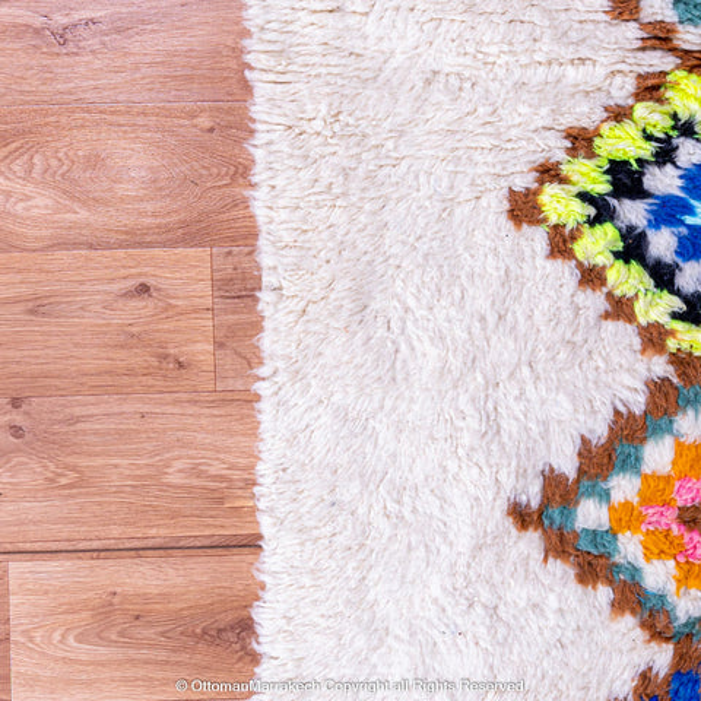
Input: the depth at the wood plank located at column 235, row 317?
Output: 1.66 metres.
